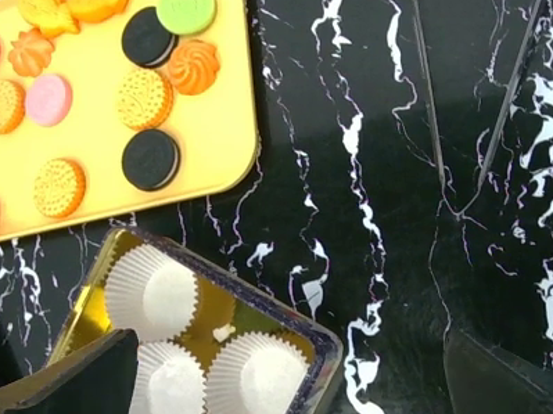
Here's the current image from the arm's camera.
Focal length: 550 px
To place the cookies at the tin located at x=304, y=406, which direction across the image would it travel, left or right? Right.
Straight-line from the fingertips, is the tray located at x=214, y=143 further than 7.3 inches away? Yes.
To place the tray located at x=214, y=143 at the tin located at x=304, y=406, would a person move it down or up in the picture? Down.
